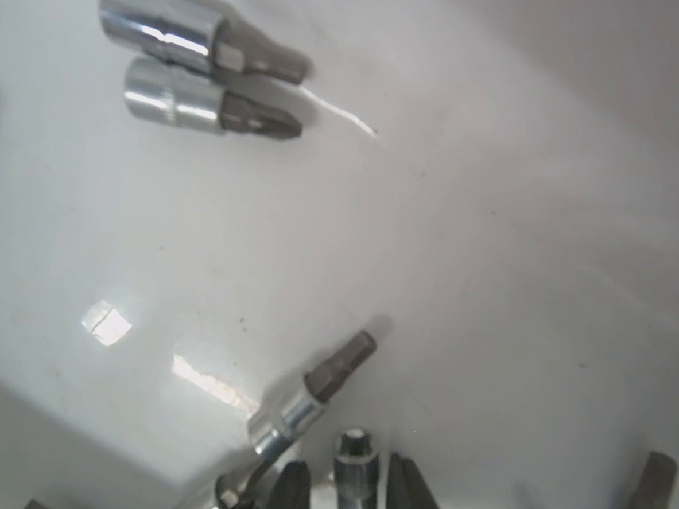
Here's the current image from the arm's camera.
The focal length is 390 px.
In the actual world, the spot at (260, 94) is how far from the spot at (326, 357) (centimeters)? 5.6 centimeters
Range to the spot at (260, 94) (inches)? 3.1 inches
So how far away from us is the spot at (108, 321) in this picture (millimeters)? 96 millimeters
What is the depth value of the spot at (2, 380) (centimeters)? 10.2 centimeters
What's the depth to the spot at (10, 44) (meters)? 0.083 meters
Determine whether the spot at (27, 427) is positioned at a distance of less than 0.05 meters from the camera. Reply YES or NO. NO
